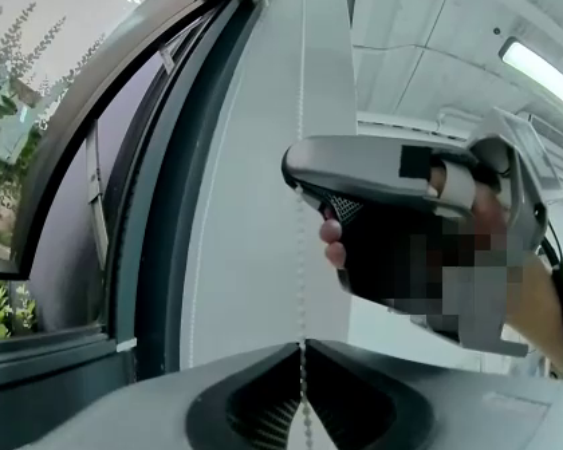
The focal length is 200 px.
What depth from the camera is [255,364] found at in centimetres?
7.5

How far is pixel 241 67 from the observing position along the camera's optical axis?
1.181 feet

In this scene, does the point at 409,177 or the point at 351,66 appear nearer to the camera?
the point at 409,177

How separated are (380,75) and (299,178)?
197.8cm

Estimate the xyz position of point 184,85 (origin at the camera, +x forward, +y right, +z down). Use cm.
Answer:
(27.6, -15.3, -22.3)

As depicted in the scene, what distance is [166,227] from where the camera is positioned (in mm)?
253

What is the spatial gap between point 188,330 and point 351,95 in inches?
17.59

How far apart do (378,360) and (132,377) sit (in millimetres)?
314

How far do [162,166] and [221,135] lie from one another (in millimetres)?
106

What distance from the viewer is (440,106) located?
58.08 inches

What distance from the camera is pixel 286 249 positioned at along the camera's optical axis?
259 mm

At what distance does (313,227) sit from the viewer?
26.0cm

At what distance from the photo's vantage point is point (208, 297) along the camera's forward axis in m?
0.258

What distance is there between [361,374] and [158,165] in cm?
30.9

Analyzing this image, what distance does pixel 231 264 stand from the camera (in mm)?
266

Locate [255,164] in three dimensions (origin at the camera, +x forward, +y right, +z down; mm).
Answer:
(298, -39, -91)

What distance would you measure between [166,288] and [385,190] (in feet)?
0.858

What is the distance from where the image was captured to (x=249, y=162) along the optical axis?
301 mm

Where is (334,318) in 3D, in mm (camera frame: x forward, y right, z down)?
(226, 65, 114)

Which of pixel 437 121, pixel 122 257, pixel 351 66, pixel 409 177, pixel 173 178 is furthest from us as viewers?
pixel 437 121

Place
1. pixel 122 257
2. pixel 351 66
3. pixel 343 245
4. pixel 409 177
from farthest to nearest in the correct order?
1. pixel 351 66
2. pixel 122 257
3. pixel 343 245
4. pixel 409 177

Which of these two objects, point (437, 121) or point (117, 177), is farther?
point (437, 121)

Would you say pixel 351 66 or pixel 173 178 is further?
pixel 351 66
